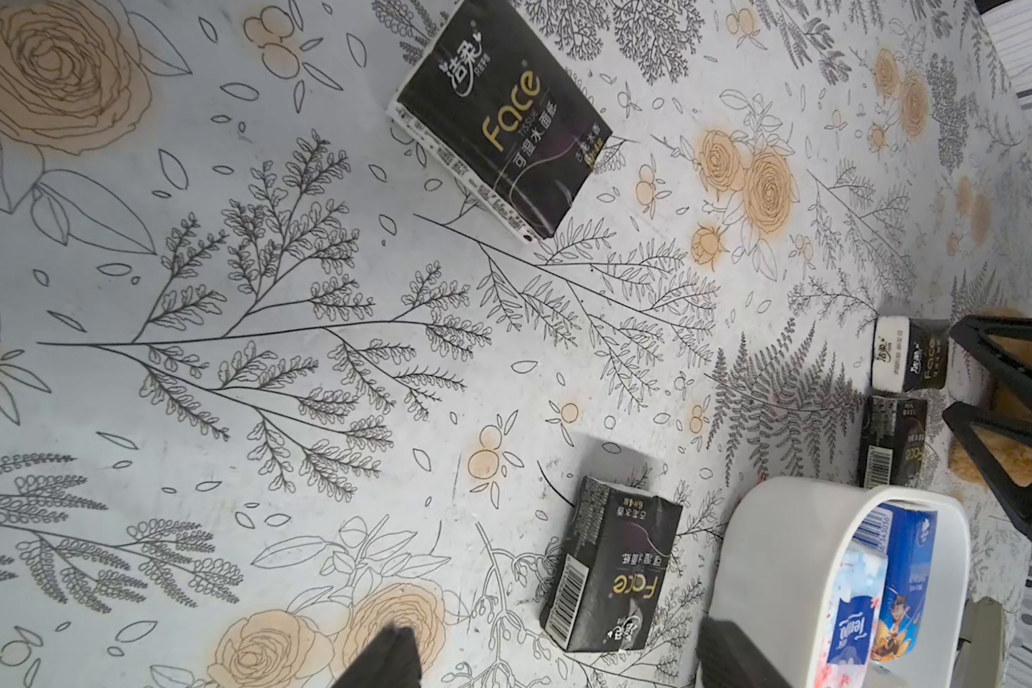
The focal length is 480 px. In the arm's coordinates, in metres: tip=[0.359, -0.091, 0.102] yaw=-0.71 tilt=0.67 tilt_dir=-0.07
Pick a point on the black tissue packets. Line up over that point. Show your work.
Black tissue packets: pixel (502, 105)
Spot straight below the gripper: (409, 501)
Offset right in the image ≈ 0.024 m
Offset up in the image ≈ 0.124 m
Image right, in the arm's axes = (cos(yaw), sin(yaw)) = (cos(-0.71), sin(-0.71)) = (0.758, -0.652)
Image up, in the arm's axes = (-sin(yaw), cos(yaw)) = (0.652, 0.758)
Move = offset right × image right + offset up × image up = 0.024 × (0.758, -0.652) + 0.124 × (0.652, 0.758) = (0.099, 0.078) m
Goal = tip + move = (0.359, -0.091) + (0.099, 0.078) = (0.458, -0.013) m
Distance to move = √(0.099² + 0.078²) = 0.126 m
Already lined up (within 0.02 m)? 0.126 ≥ 0.02, so no
